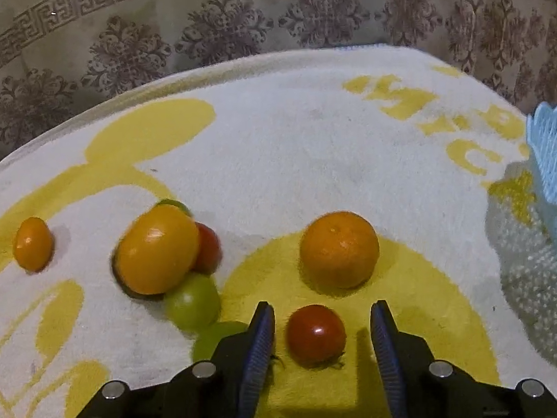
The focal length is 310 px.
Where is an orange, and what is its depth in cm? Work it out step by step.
Position in the image: (338, 246)
Endpoints: (300, 250), (379, 250)
Size in pixels = 379 - 300 = 79 px
Real size ≈ 3.9 cm
Depth = focal length · real size / size in pixels = 310 · 3.9 / 79 = 15.3 cm
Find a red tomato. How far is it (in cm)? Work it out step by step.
Position in the image: (315, 331)
Endpoints: (287, 344), (343, 325)
Size in pixels = √((343 - 287)² + (344 - 325)²) = 59 px
Real size ≈ 2.6 cm
Depth = focal length · real size / size in pixels = 310 · 2.6 / 59 = 13.7 cm
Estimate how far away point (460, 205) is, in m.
0.192
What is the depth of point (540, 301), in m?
0.141
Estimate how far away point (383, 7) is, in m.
0.420
